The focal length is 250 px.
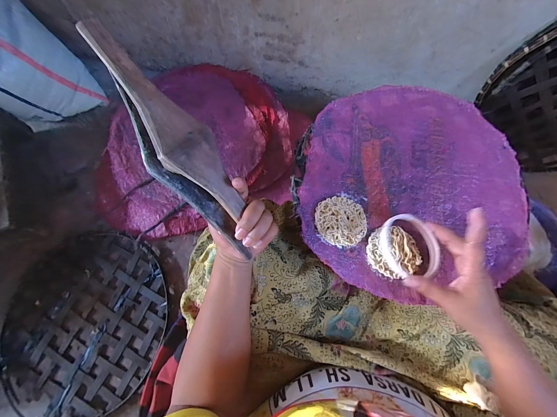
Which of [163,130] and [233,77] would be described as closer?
[163,130]

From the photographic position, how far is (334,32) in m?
0.510

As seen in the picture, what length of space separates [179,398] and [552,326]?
1.757 feet

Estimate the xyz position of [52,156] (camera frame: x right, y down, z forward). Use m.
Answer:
(-0.580, -0.135, 0.633)

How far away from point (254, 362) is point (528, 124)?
0.725m

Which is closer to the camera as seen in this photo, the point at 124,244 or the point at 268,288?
the point at 268,288

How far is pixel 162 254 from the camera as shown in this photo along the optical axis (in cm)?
58.0

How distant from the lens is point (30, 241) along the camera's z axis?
527mm

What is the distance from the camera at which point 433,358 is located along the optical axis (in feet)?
1.213

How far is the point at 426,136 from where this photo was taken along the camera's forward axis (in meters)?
0.422

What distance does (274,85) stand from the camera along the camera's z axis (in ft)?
2.176

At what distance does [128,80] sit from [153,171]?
8.8 centimetres

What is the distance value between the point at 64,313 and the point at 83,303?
4.7cm

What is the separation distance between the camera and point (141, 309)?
543 millimetres

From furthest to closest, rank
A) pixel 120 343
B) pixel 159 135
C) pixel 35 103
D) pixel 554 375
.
pixel 35 103
pixel 120 343
pixel 554 375
pixel 159 135

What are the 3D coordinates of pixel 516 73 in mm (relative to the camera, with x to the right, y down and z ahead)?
(441, -250, 459)

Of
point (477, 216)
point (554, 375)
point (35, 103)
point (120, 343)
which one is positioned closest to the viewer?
point (477, 216)

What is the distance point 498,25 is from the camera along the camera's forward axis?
0.435 metres

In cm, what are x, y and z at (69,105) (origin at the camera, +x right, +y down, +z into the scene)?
(-55.0, -27.1, 65.1)

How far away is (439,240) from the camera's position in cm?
34.0

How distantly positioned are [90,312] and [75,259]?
129 millimetres

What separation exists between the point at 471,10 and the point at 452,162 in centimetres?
26.8
